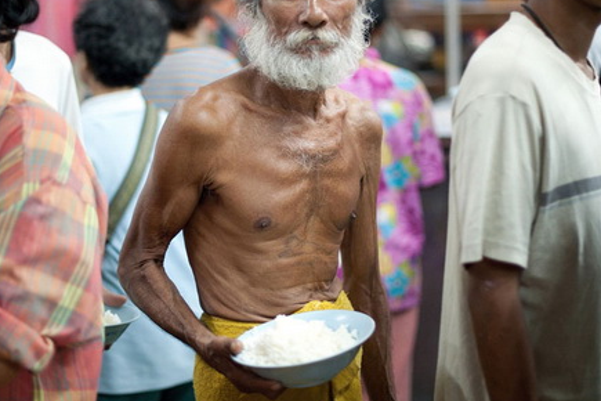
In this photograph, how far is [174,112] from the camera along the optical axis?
2.29m

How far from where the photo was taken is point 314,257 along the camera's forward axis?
7.78ft

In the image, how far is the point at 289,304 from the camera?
2.34 m

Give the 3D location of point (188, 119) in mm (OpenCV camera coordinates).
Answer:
(-263, -190, 2258)

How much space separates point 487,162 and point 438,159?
2.67 m

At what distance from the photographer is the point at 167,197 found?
2284mm

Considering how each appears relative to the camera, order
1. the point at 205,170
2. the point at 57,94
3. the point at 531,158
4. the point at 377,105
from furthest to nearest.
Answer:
the point at 377,105, the point at 57,94, the point at 205,170, the point at 531,158

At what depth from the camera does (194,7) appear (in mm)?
4414

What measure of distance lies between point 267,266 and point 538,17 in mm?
848

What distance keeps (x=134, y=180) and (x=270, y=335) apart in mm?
1351

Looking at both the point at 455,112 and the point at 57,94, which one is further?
the point at 57,94

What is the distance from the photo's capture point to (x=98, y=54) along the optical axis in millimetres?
3631

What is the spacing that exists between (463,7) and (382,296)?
3.88 meters

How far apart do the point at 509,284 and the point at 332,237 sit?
26.8 inches

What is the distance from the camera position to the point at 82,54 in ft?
12.2

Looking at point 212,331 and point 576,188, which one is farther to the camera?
point 212,331

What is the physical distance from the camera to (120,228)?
3296 millimetres

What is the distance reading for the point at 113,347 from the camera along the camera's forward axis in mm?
3358

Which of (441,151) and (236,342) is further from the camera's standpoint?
(441,151)

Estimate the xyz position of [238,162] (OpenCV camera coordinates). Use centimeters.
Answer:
(-15, -9, 228)

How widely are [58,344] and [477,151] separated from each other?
850 mm

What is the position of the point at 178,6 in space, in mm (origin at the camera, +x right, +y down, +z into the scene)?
(-558, -891, 4398)

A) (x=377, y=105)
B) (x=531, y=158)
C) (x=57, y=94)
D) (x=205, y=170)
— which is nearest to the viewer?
(x=531, y=158)
